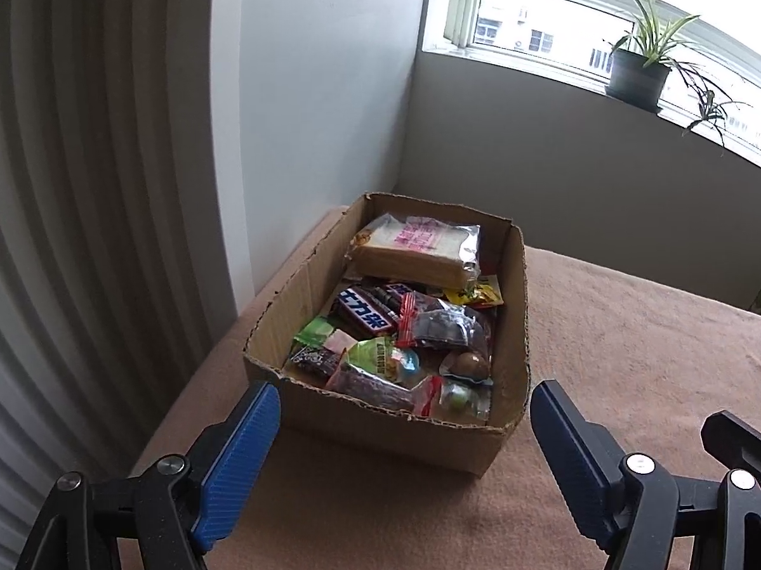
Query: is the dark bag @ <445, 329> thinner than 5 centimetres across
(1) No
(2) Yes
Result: (2)
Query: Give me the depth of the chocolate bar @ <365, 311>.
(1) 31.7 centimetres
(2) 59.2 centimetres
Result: (1)
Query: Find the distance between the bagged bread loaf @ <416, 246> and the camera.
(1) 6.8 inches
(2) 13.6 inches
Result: (2)
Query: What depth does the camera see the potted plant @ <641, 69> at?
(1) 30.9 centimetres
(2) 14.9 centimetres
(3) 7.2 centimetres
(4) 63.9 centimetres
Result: (4)
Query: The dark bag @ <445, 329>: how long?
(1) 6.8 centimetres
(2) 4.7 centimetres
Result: (1)
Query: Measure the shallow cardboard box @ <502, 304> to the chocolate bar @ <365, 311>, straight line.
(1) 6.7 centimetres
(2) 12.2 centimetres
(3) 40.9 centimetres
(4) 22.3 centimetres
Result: (2)
